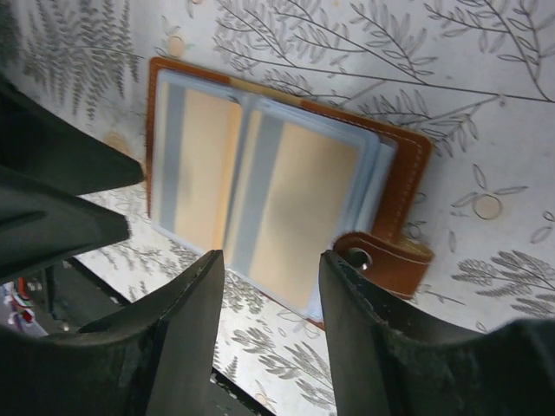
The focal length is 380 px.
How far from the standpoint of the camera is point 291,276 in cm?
18.2

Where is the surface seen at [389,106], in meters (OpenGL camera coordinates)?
(0.044, 0.040, -0.148)

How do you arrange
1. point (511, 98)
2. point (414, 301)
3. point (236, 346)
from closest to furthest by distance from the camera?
point (511, 98) < point (414, 301) < point (236, 346)

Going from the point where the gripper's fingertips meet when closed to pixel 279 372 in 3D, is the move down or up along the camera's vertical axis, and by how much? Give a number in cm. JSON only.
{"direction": "down", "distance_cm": 7.7}

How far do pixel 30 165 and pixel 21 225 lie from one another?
0.223ft

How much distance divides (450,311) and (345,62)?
11.1 centimetres

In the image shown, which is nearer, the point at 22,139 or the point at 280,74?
the point at 280,74

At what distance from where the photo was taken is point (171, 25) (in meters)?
0.204

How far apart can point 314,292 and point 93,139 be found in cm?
14.8

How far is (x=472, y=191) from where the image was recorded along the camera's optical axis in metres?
0.138

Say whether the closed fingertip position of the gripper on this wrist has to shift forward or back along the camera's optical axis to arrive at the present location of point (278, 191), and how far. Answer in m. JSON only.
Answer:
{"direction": "forward", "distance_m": 0.025}

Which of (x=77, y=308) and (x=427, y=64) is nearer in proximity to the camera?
(x=427, y=64)

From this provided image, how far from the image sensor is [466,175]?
0.452 ft

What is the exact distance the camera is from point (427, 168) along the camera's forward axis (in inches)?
5.71

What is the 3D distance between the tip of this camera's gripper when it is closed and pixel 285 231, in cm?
3.0

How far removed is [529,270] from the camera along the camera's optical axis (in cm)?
13.4

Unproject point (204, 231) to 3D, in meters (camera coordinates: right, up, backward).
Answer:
(-0.041, -0.013, -0.209)

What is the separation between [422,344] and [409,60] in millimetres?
122

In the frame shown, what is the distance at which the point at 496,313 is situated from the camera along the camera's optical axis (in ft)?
0.470

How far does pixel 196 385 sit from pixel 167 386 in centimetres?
2.7

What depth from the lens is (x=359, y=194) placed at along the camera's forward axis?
152 mm

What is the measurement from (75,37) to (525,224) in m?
0.288

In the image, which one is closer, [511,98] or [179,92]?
[511,98]

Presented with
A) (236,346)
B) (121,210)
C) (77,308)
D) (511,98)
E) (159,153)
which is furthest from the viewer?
(77,308)

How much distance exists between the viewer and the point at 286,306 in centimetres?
19.1

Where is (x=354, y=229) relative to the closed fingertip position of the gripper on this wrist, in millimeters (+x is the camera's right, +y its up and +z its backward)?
(35, 11, -8)

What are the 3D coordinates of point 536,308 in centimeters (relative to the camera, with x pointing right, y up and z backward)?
(9.4, -3.7, -13.5)
